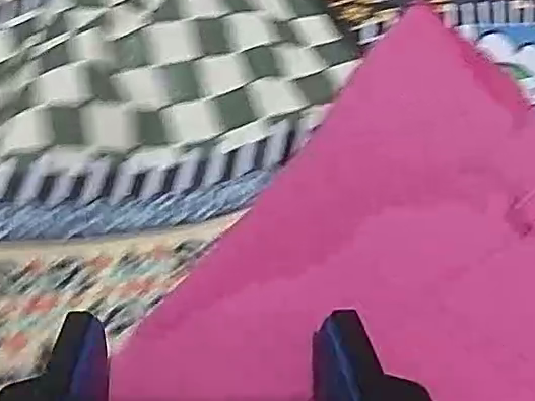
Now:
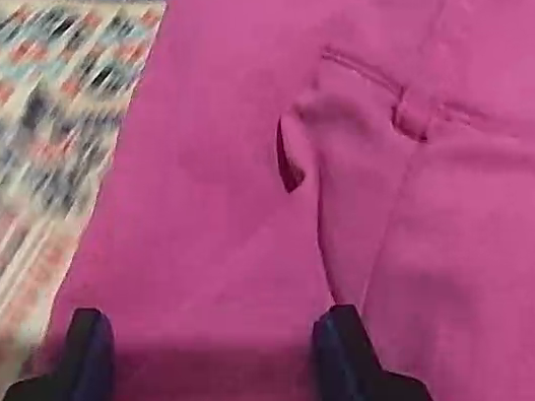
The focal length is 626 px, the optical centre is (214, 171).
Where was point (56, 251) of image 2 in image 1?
out of view
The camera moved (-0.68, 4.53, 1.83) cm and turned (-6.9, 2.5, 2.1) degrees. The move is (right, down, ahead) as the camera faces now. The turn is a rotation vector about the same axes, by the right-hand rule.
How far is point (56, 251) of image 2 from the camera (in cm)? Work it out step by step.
Match in image 1: out of view, so can't triangulate
Depth ≈ 13.0 cm
